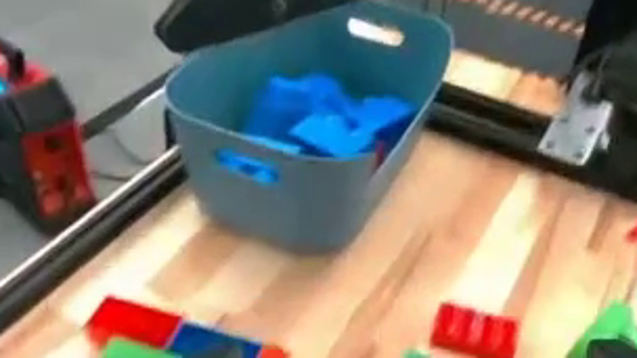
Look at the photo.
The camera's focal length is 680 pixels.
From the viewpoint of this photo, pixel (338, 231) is 56 centimetres away.
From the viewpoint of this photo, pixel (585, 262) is 59 centimetres away.
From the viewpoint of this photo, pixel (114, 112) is 223 centimetres away.
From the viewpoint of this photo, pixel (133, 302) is 53 centimetres away.
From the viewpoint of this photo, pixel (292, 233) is 56 centimetres away.
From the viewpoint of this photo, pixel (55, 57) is 248 centimetres away.
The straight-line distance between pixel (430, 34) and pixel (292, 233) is 26 centimetres.
